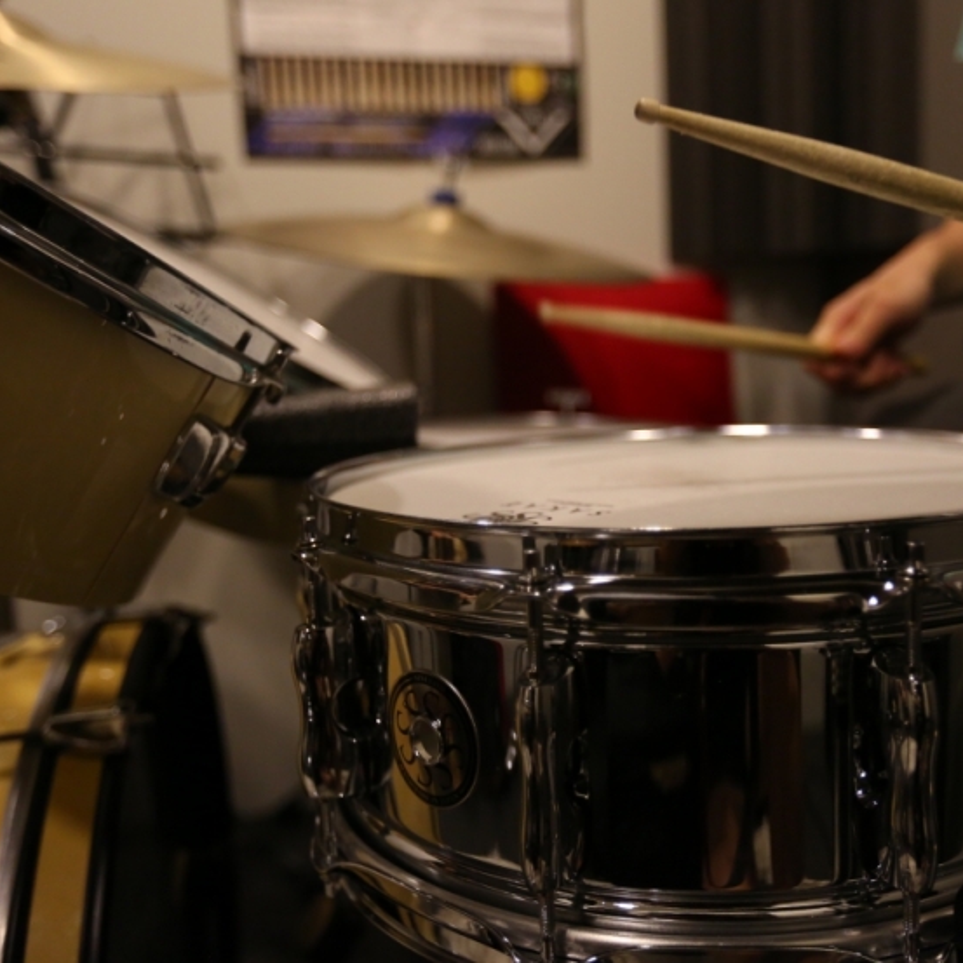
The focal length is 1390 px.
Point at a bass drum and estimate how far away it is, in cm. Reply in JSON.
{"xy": [82, 796], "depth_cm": 76.7}
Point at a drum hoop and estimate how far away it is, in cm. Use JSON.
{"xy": [845, 537], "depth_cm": 58.5}
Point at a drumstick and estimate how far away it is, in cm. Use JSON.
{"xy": [942, 194], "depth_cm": 64.8}
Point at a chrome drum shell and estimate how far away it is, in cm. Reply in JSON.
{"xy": [688, 723], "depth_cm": 60.6}
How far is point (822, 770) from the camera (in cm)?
60.8
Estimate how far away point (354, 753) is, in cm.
70.0
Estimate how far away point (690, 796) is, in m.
0.61
